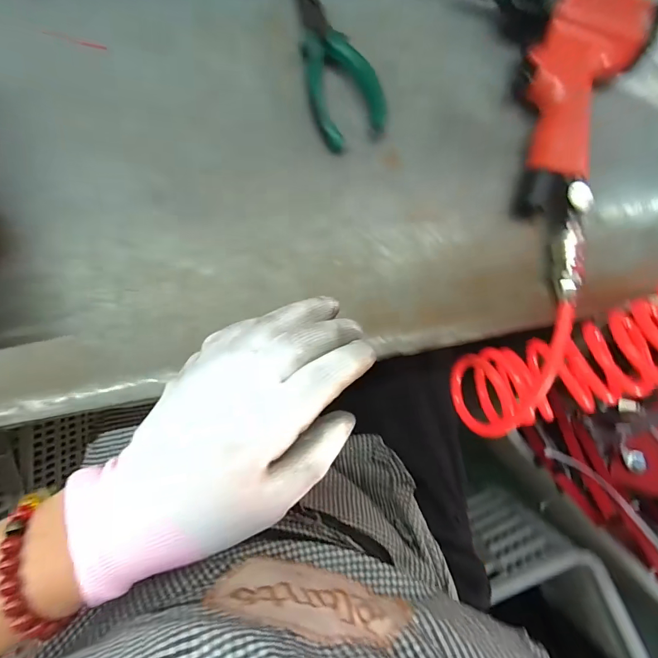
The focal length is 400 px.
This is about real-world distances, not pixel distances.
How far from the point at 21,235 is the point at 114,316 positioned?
0.293ft

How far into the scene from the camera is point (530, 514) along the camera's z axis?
0.884 meters

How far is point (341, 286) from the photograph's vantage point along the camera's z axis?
0.299 meters

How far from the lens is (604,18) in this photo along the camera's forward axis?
0.878 ft

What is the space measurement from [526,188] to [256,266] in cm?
21.1

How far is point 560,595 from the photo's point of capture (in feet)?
2.528

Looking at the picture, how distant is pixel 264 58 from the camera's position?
0.982ft

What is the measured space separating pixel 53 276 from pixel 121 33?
0.195 m

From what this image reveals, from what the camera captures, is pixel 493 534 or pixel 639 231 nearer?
pixel 639 231

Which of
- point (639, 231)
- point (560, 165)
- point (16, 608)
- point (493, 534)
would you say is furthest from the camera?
point (493, 534)

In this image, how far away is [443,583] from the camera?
1.190 ft

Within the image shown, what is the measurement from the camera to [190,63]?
30.3 centimetres

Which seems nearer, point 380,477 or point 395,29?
point 395,29

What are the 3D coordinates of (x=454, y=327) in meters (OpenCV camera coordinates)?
(0.096, -0.002, 0.301)

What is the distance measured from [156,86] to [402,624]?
1.283ft

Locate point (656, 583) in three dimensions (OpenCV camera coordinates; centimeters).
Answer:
(56.3, 43.2, 70.9)

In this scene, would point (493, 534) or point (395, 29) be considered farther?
point (493, 534)

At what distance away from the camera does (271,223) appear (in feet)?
0.995

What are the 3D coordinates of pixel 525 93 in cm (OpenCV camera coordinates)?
(15.1, -18.1, 28.9)

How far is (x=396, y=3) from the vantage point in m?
0.297

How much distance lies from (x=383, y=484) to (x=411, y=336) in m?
0.162

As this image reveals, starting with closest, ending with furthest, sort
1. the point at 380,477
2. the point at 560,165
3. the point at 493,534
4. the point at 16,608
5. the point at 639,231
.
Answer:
the point at 16,608
the point at 560,165
the point at 639,231
the point at 380,477
the point at 493,534

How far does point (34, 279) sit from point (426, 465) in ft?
1.201
